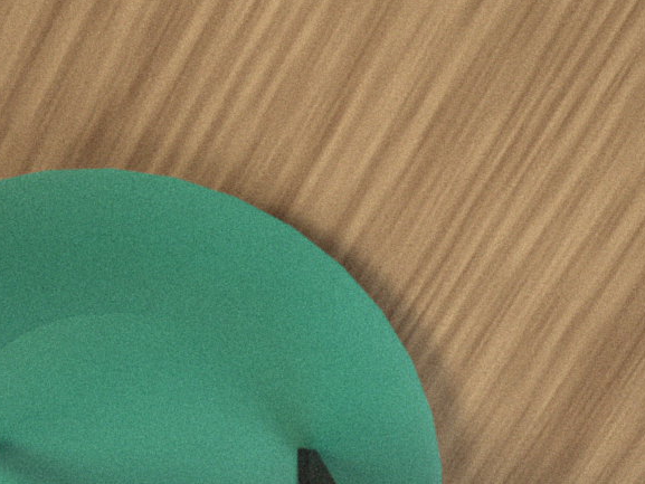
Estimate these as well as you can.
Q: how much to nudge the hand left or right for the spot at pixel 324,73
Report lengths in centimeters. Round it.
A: 4 centimeters to the right
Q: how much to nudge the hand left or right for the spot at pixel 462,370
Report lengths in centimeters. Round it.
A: 8 centimeters to the right
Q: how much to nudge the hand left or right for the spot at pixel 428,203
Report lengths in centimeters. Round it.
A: 7 centimeters to the right
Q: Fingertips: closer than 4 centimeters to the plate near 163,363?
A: yep
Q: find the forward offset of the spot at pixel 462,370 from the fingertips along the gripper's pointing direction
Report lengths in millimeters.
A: 9 millimeters
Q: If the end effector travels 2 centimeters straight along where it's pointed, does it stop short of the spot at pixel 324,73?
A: nope
